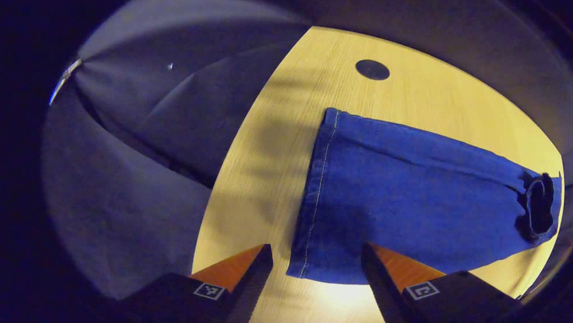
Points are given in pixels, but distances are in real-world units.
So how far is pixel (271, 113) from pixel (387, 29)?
About 27.3 centimetres apart.
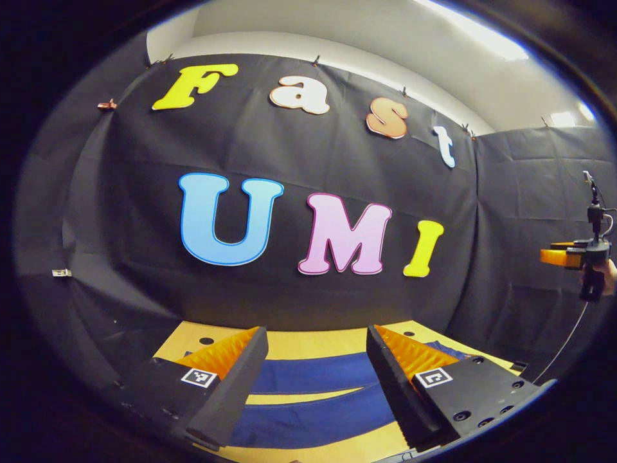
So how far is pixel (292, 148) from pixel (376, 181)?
About 34.4 centimetres apart.
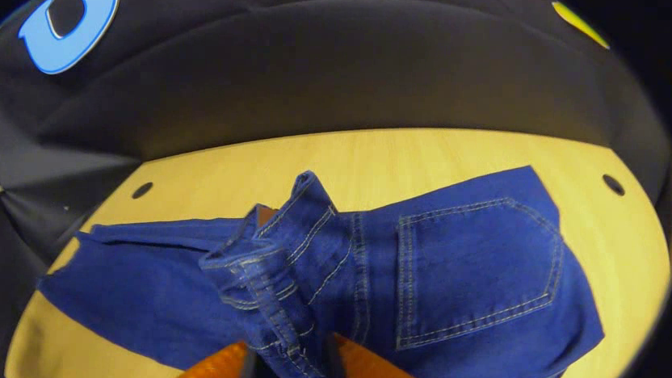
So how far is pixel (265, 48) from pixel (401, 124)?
About 24.4 centimetres apart.
